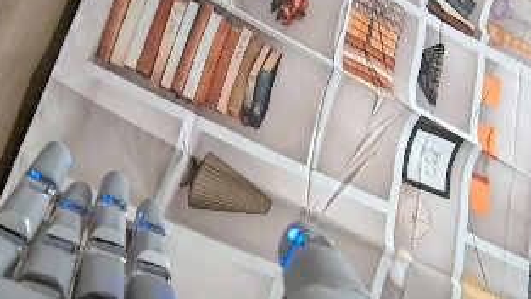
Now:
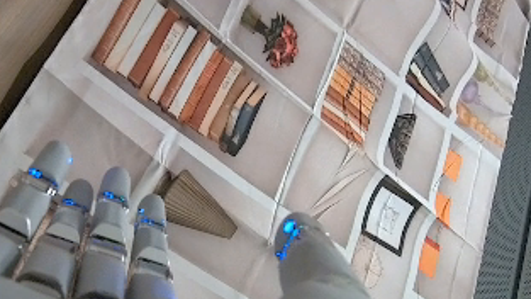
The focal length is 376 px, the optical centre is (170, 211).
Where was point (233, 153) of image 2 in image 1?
[256, 125]
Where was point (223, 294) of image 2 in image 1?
[267, 271]
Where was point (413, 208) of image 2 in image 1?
[454, 145]
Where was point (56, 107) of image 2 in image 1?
[70, 115]
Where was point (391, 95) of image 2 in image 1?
[413, 29]
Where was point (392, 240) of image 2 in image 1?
[437, 183]
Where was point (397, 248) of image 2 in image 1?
[444, 191]
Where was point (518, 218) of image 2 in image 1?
out of view
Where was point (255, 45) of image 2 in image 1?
[262, 6]
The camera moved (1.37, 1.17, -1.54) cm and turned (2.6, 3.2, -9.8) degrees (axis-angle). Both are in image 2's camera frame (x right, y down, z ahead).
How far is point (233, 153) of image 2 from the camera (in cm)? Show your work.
Match in image 1: (256, 125)
Lens distortion: small, but non-square pixels can throw off triangulation
Depth ≈ 58.1 cm
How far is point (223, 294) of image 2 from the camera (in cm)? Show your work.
Match in image 1: (267, 271)
Lens distortion: small, but non-square pixels can throw off triangulation
Depth ≈ 55.8 cm
